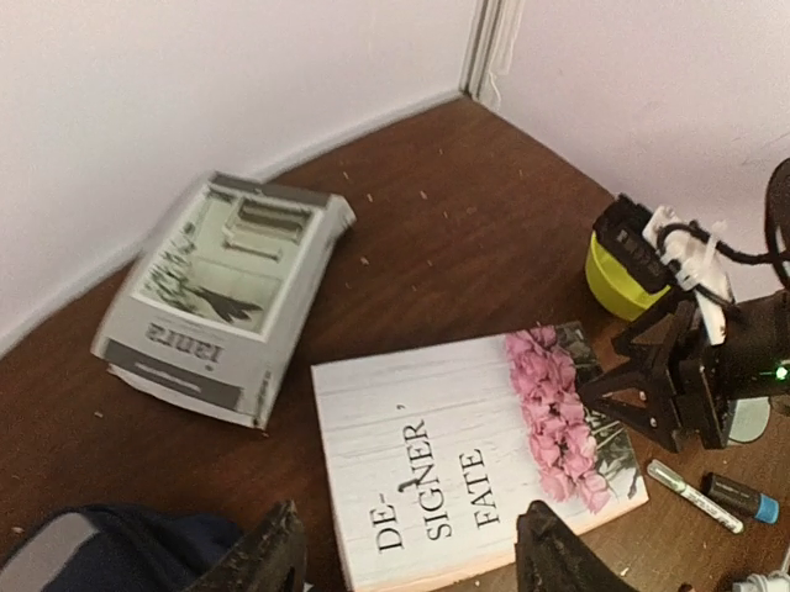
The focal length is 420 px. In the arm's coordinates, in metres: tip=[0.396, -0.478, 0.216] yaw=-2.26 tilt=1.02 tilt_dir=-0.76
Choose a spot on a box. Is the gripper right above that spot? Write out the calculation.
Box: at (201, 327)
Spot straight below the gripper: (379, 543)
Offset right in the image ≈ -0.145 m
Offset up in the image ≈ 0.146 m
Image right, in the arm's axes = (cos(yaw), sin(yaw)) = (cos(-2.26), sin(-2.26)) = (-0.636, -0.772)
Image up, in the arm's axes = (-sin(yaw), cos(yaw)) = (0.772, -0.636)
Move = offset right × image right + offset up × image up = -0.145 × (-0.636, -0.772) + 0.146 × (0.772, -0.636) = (0.205, 0.019) m
Target = tip + move = (0.396, -0.478) + (0.205, 0.019) = (0.601, -0.459) m
Distance to move = √(0.205² + 0.019²) = 0.206 m
Lined up (within 0.02 m)? 0.206 ≥ 0.02, so no
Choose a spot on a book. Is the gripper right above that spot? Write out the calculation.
Book: at (448, 437)
Spot straight below the gripper: (379, 543)
Offset right in the image ≈ 0.043 m
Offset up in the image ≈ 0.070 m
Image right, in the arm's axes = (cos(yaw), sin(yaw)) = (cos(-2.26), sin(-2.26)) = (-0.636, -0.772)
Image up, in the arm's axes = (-sin(yaw), cos(yaw)) = (0.772, -0.636)
Move = offset right × image right + offset up × image up = 0.043 × (-0.636, -0.772) + 0.070 × (0.772, -0.636) = (0.027, -0.078) m
Target = tip + move = (0.396, -0.478) + (0.027, -0.078) = (0.423, -0.556) m
Distance to move = √(0.027² + (-0.078)²) = 0.083 m
Lined up (within 0.02 m)? 0.083 ≥ 0.02, so no
